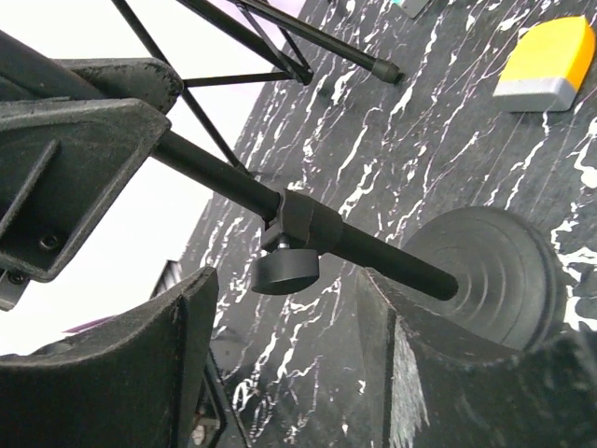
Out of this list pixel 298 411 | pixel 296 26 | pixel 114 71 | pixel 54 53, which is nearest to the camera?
pixel 114 71

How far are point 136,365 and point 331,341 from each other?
26.9cm

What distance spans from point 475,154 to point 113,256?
25.00 inches

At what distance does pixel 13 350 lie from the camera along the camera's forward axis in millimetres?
686

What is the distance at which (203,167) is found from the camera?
0.488 ft

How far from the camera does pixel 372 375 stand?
0.374 ft

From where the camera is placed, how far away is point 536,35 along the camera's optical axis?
0.805 feet

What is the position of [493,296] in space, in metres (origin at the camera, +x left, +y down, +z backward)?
(-0.112, 0.041, -0.229)

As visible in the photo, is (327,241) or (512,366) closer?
(512,366)

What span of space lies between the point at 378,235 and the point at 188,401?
0.795ft

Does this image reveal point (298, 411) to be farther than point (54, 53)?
No

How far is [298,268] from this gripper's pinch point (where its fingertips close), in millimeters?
7

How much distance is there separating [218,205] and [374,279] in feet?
1.834

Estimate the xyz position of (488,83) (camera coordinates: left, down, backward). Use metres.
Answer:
(-0.139, -0.103, -0.292)

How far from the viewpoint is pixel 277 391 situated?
364 mm

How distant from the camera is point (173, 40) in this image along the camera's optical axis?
0.641 metres

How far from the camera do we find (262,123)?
637 mm

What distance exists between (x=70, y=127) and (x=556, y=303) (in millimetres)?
227

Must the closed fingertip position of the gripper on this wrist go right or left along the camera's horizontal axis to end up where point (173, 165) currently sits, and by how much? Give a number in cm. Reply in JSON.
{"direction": "left", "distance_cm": 4.0}

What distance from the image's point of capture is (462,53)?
1.067 feet

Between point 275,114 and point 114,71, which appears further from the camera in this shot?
point 275,114

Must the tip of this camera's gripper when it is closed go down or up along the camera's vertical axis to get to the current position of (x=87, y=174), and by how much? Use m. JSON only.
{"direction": "up", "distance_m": 0.036}

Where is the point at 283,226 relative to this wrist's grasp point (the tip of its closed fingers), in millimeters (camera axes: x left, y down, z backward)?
(1, -18, -10)

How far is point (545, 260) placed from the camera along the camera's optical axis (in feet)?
0.700

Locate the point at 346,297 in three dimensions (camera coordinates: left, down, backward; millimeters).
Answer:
(-40, 61, -335)

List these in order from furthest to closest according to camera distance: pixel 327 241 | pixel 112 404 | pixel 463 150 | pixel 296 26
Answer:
pixel 296 26
pixel 463 150
pixel 327 241
pixel 112 404

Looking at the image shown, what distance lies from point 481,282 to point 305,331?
17.4cm
